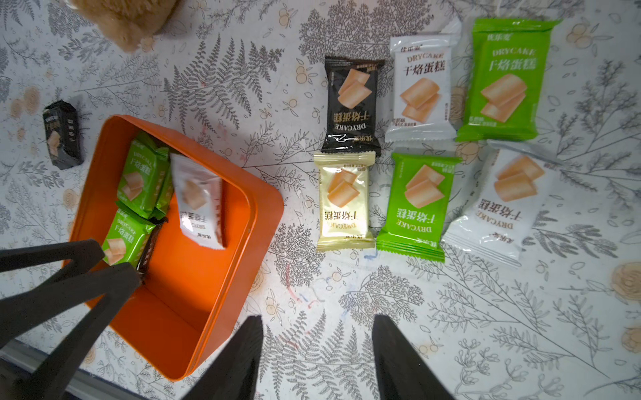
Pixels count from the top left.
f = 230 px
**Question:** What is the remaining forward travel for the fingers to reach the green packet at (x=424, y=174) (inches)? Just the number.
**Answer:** 4.3

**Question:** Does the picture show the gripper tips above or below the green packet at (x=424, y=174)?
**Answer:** below

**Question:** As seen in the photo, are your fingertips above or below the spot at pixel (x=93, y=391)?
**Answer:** above

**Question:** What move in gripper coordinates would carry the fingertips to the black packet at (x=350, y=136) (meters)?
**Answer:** right: 0.028, up: 0.046 and forward: 0.137

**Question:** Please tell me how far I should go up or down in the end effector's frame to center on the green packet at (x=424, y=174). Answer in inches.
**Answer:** up: 0.9

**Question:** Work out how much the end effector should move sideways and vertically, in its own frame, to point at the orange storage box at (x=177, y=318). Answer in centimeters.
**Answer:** left: 16.7 and down: 14.7

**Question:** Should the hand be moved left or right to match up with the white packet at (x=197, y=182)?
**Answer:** left

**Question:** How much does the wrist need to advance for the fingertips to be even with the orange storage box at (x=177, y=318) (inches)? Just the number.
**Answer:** 4.5

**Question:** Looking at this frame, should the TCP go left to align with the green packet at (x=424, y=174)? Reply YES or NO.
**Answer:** NO

